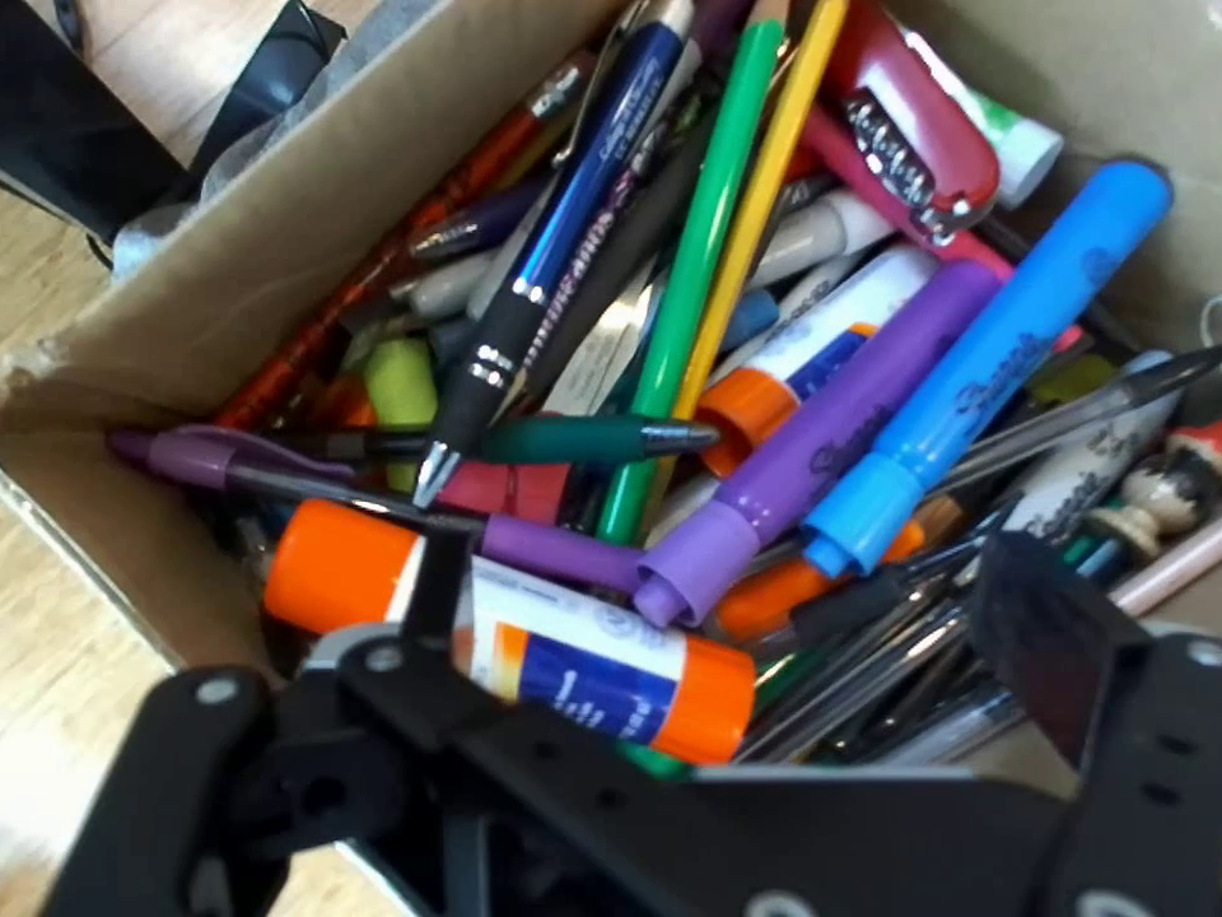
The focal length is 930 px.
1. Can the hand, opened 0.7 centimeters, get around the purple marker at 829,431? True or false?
False.
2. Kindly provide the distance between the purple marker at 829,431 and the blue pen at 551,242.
7.4 centimeters.
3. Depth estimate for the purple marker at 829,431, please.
20.7 centimeters.
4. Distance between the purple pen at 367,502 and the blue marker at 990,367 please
14.2 centimeters.
